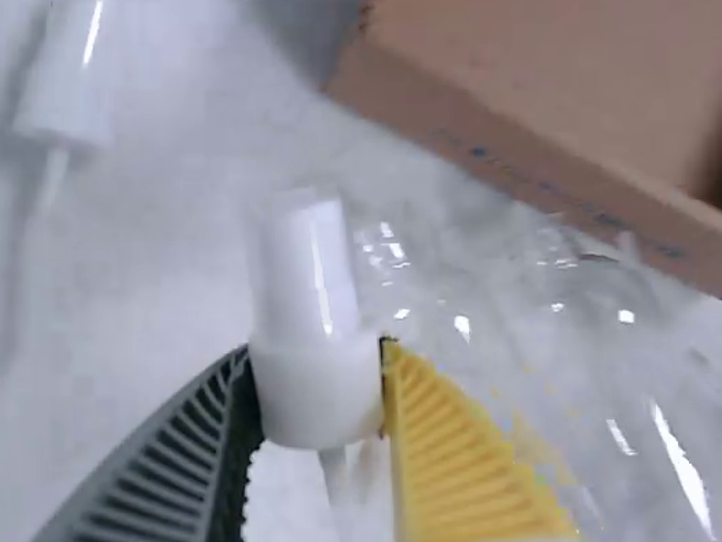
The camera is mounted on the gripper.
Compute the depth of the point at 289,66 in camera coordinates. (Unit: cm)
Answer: approximately 18.8 centimeters
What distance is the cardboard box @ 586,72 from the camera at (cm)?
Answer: approximately 20.5 centimeters
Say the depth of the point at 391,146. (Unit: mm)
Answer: approximately 193 millimeters
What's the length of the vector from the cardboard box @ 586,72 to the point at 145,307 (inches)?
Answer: approximately 6.2 inches
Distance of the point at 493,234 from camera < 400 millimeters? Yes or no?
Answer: yes
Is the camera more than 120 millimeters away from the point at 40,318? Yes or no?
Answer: yes
